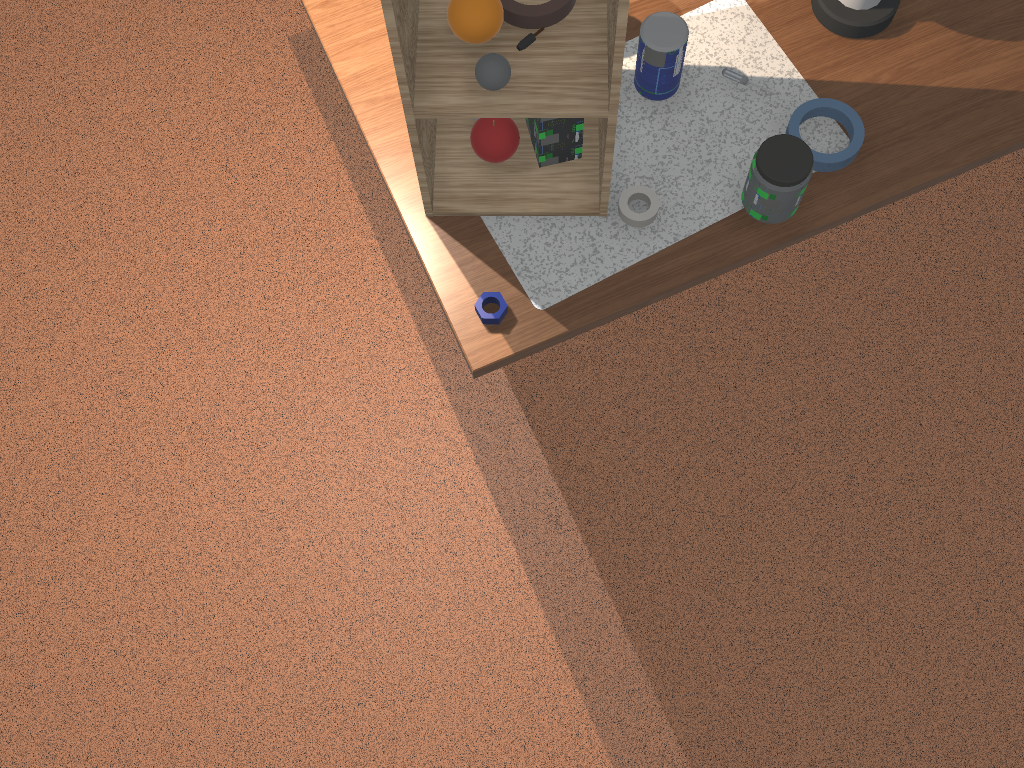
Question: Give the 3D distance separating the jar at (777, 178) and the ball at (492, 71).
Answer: 0.4 meters

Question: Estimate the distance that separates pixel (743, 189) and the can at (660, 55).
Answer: 0.2 meters

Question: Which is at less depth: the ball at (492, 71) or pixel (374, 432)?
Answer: the ball at (492, 71)

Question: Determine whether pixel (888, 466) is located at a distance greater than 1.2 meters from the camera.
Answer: yes

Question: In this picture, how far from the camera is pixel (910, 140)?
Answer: 1.6 meters

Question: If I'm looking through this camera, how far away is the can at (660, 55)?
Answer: 1.5 meters

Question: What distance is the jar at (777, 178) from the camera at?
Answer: 1.5 meters

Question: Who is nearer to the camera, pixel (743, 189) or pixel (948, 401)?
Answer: pixel (743, 189)

